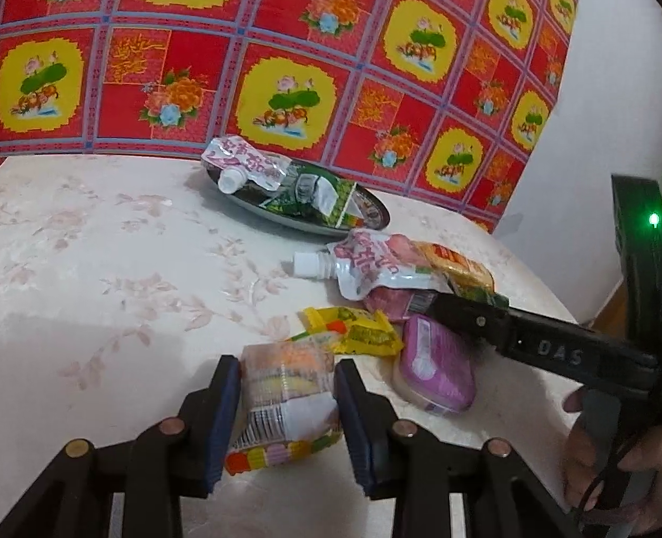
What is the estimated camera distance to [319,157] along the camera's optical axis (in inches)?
15.80

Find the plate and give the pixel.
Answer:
[370,216]

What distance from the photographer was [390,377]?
0.159 metres

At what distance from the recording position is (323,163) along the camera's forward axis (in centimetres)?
40.9

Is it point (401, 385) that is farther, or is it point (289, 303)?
point (289, 303)

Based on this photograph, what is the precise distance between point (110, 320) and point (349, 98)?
0.361 m

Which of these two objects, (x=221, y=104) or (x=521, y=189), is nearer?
(x=221, y=104)

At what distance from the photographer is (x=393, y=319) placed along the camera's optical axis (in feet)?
0.629

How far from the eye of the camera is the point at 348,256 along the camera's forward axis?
21.1 centimetres

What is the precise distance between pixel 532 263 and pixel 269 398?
37.76 inches

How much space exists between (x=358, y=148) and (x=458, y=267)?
9.03 inches

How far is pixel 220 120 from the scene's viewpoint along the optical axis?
1.055ft

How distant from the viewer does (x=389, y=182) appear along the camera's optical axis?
46.7 centimetres

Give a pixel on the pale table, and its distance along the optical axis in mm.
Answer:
[88, 266], 140 mm

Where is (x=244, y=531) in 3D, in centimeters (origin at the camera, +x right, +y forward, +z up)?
(-2.5, 7.6, -8.5)

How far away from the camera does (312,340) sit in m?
0.121

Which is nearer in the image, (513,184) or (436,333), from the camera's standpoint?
(436,333)

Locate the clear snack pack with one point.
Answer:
(285, 400)

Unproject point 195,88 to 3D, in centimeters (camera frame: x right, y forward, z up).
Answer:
(-13.9, 28.7, 19.8)

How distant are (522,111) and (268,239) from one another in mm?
536
